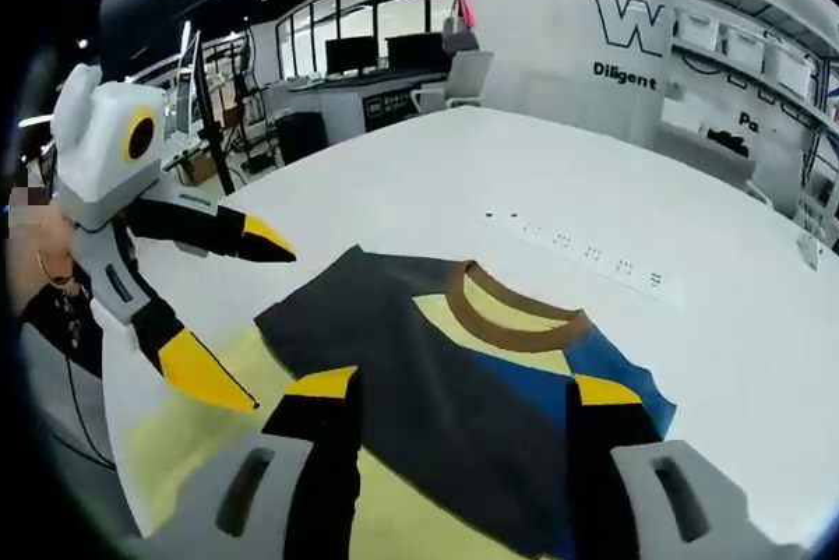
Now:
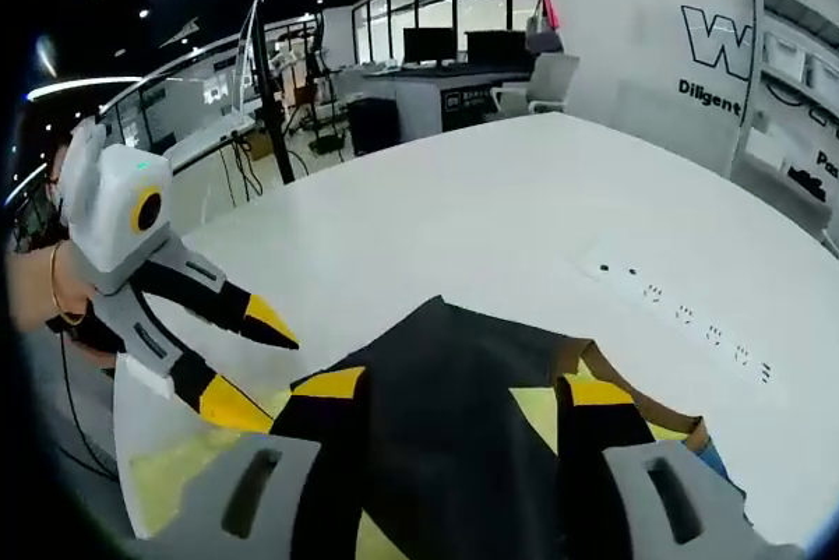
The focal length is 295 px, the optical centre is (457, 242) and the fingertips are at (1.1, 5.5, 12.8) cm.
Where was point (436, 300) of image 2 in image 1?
[356, 248]
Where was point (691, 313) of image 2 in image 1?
[600, 252]
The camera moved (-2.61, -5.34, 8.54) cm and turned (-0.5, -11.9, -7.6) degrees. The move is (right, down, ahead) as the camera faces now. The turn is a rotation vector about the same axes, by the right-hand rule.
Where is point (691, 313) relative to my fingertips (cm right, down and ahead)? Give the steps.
Match in image 1: (600, 252)
Lens distortion: too large to triangulate
Depth by eye ≈ 22.3 cm
Right of the camera ≈ 23.7 cm
Down from the camera ≈ 7.2 cm
Offset = (right, down, depth) - fingertips = (23.7, 7.2, 22.3) - (1.1, 5.5, 12.8) = (22.6, 1.7, 9.5) cm
If I closed now, would that point be between the fingertips? no
